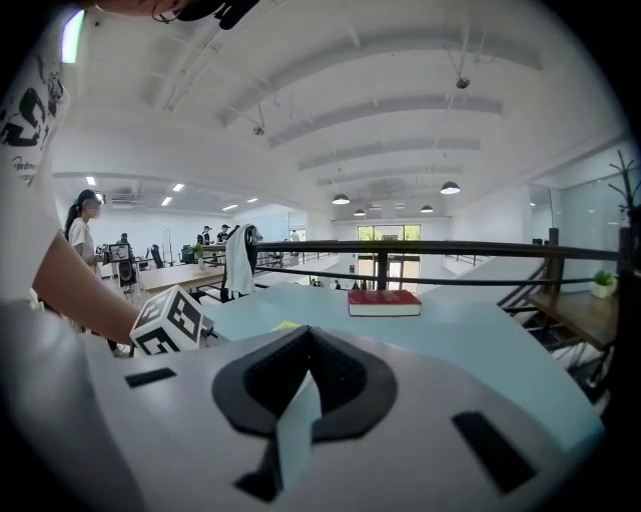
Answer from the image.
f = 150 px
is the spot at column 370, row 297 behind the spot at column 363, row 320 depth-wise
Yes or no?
Yes

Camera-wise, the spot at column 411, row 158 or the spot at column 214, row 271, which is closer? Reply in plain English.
The spot at column 214, row 271, by the look of it.

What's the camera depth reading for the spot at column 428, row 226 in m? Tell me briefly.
Estimated at 5.21 metres.

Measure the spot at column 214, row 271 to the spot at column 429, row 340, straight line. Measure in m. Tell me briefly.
Estimated: 1.66 metres.

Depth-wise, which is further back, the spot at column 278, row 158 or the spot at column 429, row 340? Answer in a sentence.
The spot at column 278, row 158 sits farther back.

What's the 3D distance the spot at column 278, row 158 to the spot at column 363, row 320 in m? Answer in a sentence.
I'd say 4.67 metres.

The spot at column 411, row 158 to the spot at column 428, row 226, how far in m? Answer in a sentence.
They're about 2.81 metres apart.

